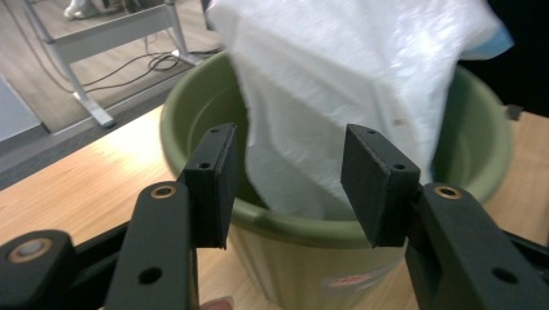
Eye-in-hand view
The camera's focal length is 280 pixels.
Prompt: What's the range from the camera to the surface at (69,146)? Use centimeters. A rough figure will do. Just the number.
Response: 144

Prompt: Is a red-and-white label visible? True or false?
Response: True

Prompt: Which is further off, the surface at (62,97) or the surface at (284,243)?
Response: surface at (62,97)

